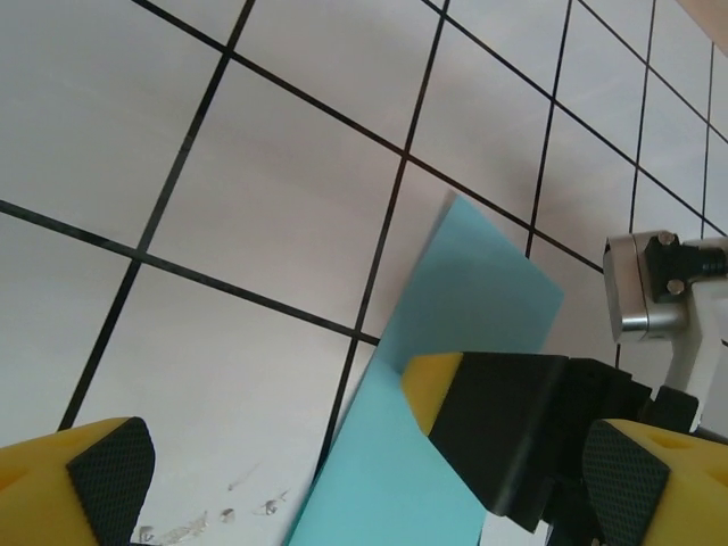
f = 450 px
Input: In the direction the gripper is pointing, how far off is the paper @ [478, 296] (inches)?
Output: Approximately 6.0 inches.
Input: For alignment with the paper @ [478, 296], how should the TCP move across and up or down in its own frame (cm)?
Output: Right by 6.3 centimetres and down by 5.1 centimetres.
